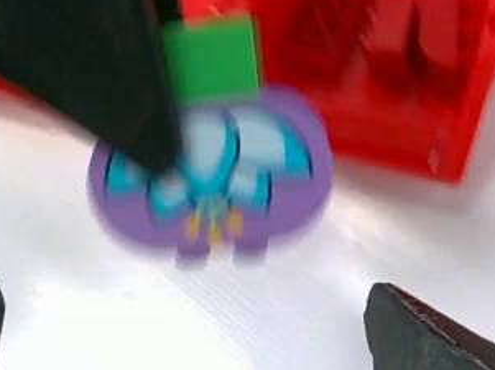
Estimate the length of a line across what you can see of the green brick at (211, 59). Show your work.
True size ≈ 1.9 cm
Opposite edges: (208, 20), (214, 99)
Size in pixels = sqrt((214 - 208)^2 + (99 - 20)^2) = 79 px
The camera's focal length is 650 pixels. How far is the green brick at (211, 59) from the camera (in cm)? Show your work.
Depth = focal length * true size / size in pixels = 650 * 1.9 / 79 = 15.6 cm
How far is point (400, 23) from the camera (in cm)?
32.0
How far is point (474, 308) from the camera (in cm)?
31.3
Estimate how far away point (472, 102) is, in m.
0.274
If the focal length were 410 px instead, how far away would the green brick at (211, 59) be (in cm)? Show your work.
Depth = focal length * true size / size in pixels = 410 * 1.9 / 79 = 9.9 cm
